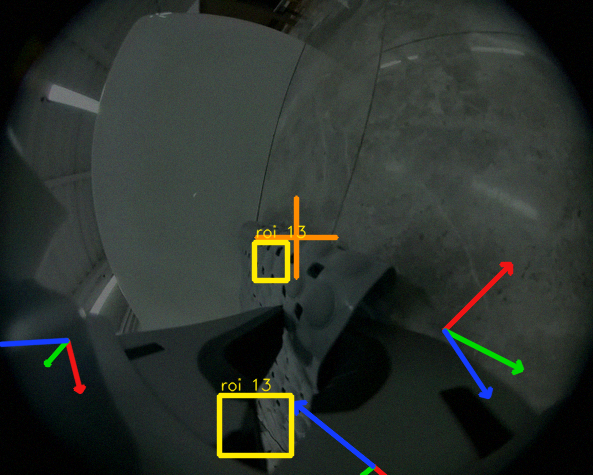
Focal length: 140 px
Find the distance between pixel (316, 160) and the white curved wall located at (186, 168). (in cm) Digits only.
35.5

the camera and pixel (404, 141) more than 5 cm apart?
Yes

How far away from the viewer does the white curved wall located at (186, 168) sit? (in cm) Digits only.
29.7

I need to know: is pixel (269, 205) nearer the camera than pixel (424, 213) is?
No

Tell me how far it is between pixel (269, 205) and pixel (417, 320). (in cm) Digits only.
35.6

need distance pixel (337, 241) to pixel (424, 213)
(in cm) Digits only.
8.8

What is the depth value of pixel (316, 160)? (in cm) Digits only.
18.5

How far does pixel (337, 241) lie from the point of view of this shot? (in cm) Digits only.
15.0

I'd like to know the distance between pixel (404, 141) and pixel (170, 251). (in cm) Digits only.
59.5

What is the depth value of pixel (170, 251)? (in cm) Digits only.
36.8

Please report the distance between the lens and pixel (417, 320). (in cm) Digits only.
7.3

